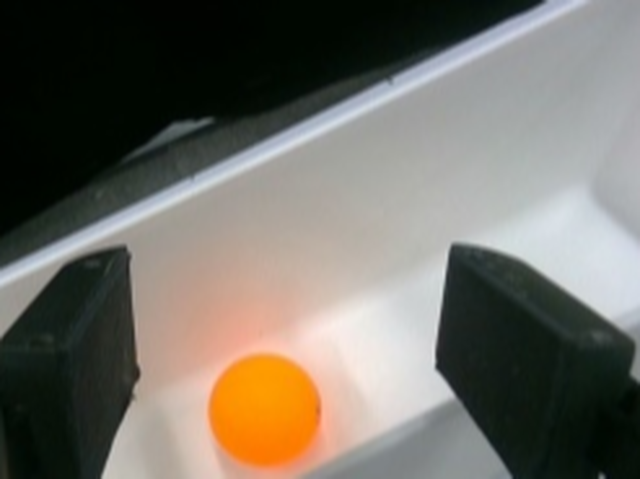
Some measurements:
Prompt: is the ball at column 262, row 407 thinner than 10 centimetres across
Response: Yes

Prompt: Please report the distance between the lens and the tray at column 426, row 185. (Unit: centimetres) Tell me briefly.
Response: Close to 20.5 centimetres.

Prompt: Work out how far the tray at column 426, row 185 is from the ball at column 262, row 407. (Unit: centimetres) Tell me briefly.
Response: approx 10.1 centimetres

